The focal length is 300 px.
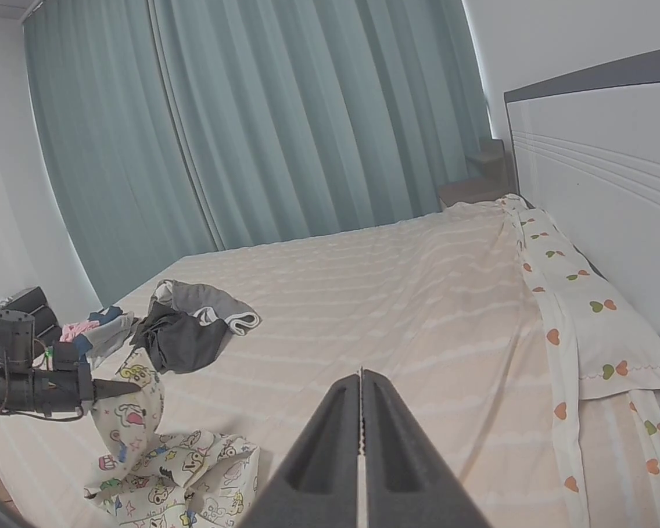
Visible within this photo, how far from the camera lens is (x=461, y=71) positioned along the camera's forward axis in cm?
123.5

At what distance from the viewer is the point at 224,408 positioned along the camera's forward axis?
1.917 feet

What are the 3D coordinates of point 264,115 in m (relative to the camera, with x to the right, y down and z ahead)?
(-0.370, -0.801, 1.506)

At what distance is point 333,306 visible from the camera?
0.84 m

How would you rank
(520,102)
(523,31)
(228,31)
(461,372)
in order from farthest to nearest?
(228,31) > (520,102) > (523,31) > (461,372)

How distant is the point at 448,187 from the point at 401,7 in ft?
3.28

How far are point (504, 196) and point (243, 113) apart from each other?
4.698 feet

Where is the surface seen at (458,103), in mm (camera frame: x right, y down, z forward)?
(665, -824, 1335)

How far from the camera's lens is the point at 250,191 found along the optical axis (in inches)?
67.91

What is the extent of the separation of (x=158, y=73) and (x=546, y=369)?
2.20 metres

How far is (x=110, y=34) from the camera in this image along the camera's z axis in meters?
1.42

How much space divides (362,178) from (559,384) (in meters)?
1.39

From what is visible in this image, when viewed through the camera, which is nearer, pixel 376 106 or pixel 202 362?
pixel 202 362

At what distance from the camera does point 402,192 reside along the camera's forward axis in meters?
1.57

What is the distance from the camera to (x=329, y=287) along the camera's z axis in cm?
95.3

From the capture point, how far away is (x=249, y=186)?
171.2 cm

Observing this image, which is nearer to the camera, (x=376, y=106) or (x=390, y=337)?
(x=390, y=337)

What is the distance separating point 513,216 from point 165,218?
204.4 cm

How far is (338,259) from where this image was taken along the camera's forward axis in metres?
1.15

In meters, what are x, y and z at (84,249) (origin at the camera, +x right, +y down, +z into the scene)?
(-2.151, -0.057, 2.237)

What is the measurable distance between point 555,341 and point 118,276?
2.83 m

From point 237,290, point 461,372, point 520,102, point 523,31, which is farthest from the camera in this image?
point 237,290

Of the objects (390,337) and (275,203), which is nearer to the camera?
(390,337)
